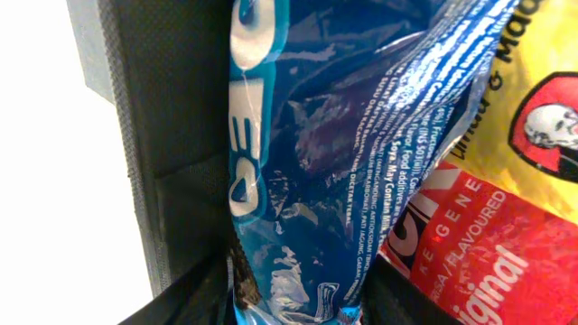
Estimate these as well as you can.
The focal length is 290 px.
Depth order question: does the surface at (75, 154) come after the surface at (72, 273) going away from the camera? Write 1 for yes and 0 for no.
0
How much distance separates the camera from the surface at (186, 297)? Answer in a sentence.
It's roughly 6.4 centimeters from the lens.
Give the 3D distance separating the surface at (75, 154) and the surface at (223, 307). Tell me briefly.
Somewhere around 33.1 centimeters.
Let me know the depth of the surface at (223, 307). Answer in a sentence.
I'd estimate 8.4 centimeters.
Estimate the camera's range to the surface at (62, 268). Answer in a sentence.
It's 41.6 centimeters away.
